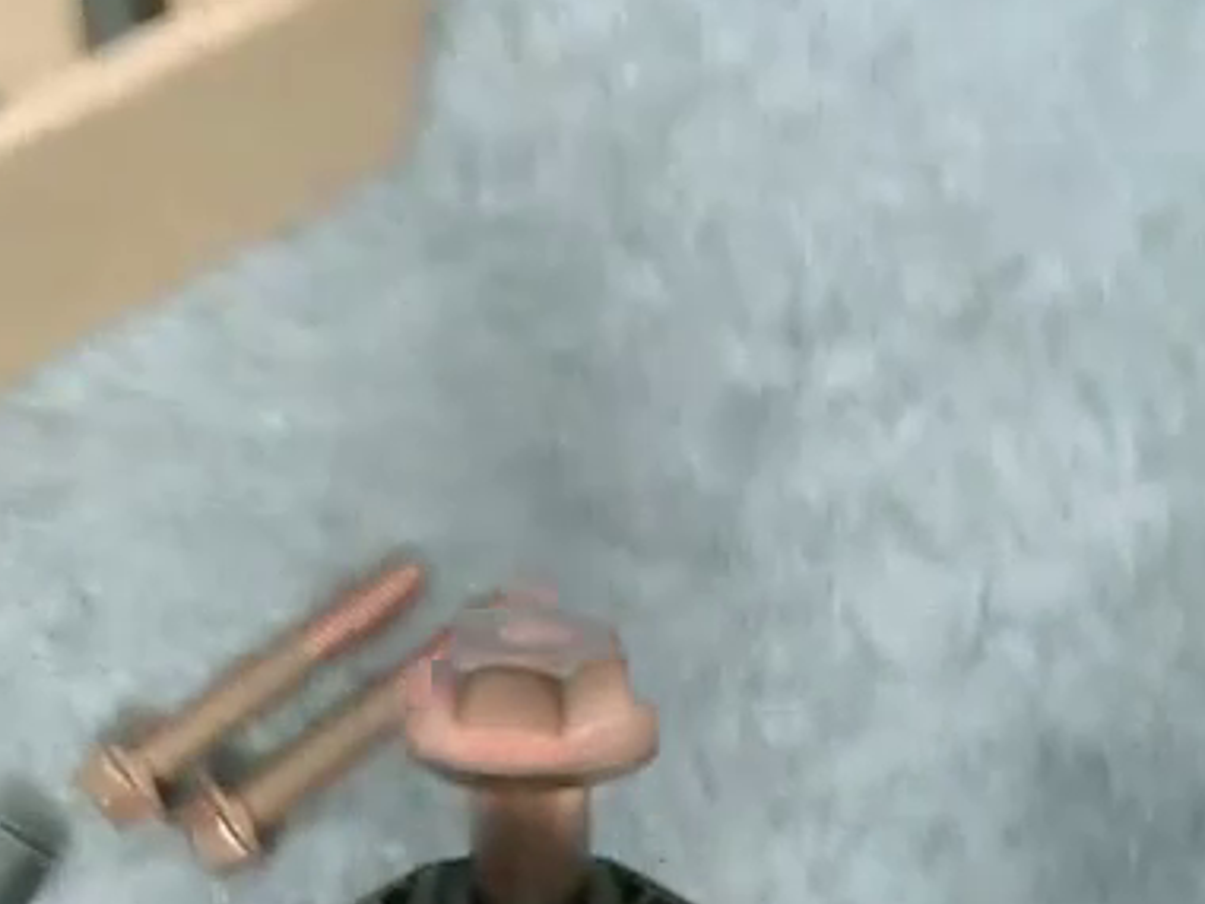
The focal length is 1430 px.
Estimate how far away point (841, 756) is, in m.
0.293
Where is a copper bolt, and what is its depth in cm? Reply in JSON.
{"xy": [134, 772], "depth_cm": 25.5}
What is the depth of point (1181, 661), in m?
0.309
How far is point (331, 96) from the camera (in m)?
0.266
